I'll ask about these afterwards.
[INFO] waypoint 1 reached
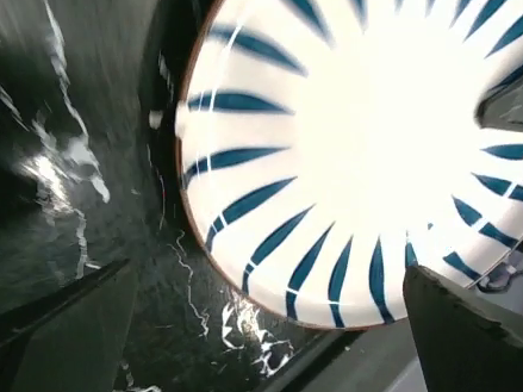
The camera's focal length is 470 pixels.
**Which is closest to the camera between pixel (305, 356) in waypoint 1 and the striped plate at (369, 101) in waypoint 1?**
the striped plate at (369, 101) in waypoint 1

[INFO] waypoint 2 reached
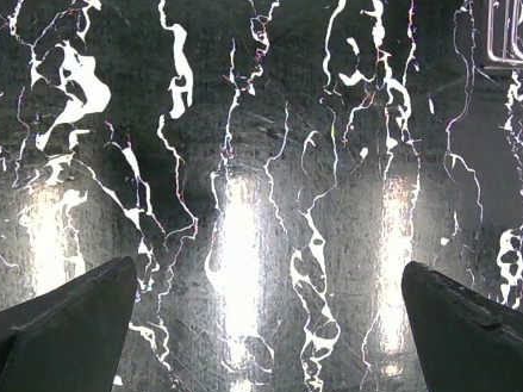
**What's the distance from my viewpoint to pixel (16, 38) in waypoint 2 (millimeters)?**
246 mm

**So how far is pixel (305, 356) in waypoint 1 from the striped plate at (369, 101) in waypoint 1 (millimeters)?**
198 mm

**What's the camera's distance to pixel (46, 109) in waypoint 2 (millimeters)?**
253 mm

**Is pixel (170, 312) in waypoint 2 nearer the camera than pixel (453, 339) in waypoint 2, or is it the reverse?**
pixel (453, 339) in waypoint 2

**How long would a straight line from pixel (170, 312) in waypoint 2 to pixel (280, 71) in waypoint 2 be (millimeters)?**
160 mm

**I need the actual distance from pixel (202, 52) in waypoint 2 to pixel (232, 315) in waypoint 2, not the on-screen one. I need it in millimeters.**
159 mm

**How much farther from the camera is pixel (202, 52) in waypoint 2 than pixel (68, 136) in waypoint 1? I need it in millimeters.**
113 mm

